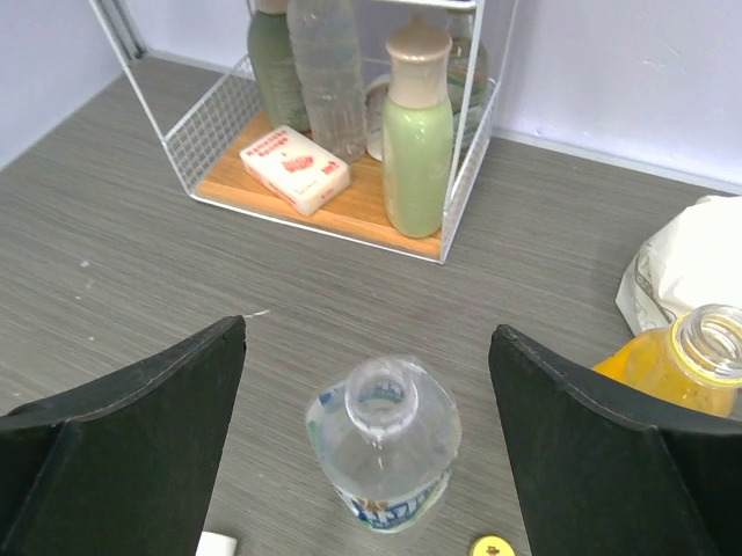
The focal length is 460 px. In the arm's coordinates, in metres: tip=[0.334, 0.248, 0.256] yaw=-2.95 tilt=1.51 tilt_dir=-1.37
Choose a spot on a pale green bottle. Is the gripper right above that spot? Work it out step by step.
Pale green bottle: at (417, 132)
Going straight down, the gripper lands at: (393, 489)
Error right in the picture ≈ 0.029 m
Error up in the picture ≈ 0.231 m
Picture right, in the arm's axes = (cos(yaw), sin(yaw)) = (cos(-2.95), sin(-2.95)) = (-0.982, -0.190)
Picture up, in the arm's axes = (-sin(yaw), cos(yaw)) = (0.190, -0.982)
Move = error right * picture right + error up * picture up = 0.029 * (-0.982, -0.190) + 0.231 * (0.190, -0.982) = (0.015, -0.232) m
Target = tip + move = (0.334, 0.248) + (0.015, -0.232) = (0.349, 0.016) m
Length of the move = sqrt(0.015^2 + (-0.232)^2) = 0.232 m
Lined up (within 0.02 m)? 0.232 >= 0.02, so no
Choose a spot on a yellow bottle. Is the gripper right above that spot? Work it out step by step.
Yellow bottle: at (696, 358)
Going straight down, the gripper lands at: (393, 489)
Error right in the picture ≈ 0.124 m
Error up in the picture ≈ 0.003 m
Picture right, in the arm's axes = (cos(yaw), sin(yaw)) = (cos(-2.95), sin(-2.95)) = (-0.982, -0.190)
Picture up, in the arm's axes = (-sin(yaw), cos(yaw)) = (0.190, -0.982)
Move = error right * picture right + error up * picture up = 0.124 * (-0.982, -0.190) + 0.003 * (0.190, -0.982) = (-0.121, -0.027) m
Target = tip + move = (0.334, 0.248) + (-0.121, -0.027) = (0.213, 0.221) m
Length of the move = sqrt((-0.121)^2 + (-0.027)^2) = 0.124 m
Lined up (within 0.02 m)? 0.124 >= 0.02, so no
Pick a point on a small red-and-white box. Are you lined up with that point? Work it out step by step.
Small red-and-white box: at (295, 170)
Going straight down, the gripper lands at: (393, 489)
Error right in the picture ≈ -0.095 m
Error up in the picture ≈ 0.299 m
Picture right, in the arm's axes = (cos(yaw), sin(yaw)) = (cos(-2.95), sin(-2.95)) = (-0.982, -0.190)
Picture up, in the arm's axes = (-sin(yaw), cos(yaw)) = (0.190, -0.982)
Move = error right * picture right + error up * picture up = -0.095 * (-0.982, -0.190) + 0.299 * (0.190, -0.982) = (0.150, -0.276) m
Target = tip + move = (0.334, 0.248) + (0.150, -0.276) = (0.484, -0.028) m
Length of the move = sqrt(0.150^2 + (-0.276)^2) = 0.314 m
Lined up (within 0.02 m)? 0.314 >= 0.02, so no
